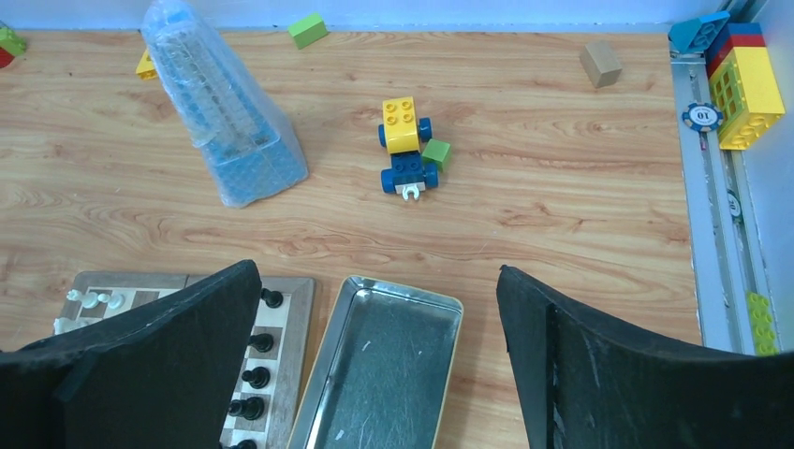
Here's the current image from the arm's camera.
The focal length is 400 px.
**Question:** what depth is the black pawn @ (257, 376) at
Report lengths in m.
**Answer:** Around 0.366 metres.

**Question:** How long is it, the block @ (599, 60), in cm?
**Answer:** Around 5.8 centimetres.

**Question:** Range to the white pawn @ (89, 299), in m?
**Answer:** Around 0.432 metres.

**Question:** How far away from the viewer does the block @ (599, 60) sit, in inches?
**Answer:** Around 18.5 inches.

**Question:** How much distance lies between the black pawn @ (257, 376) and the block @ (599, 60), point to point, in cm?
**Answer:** Around 50.7 centimetres.

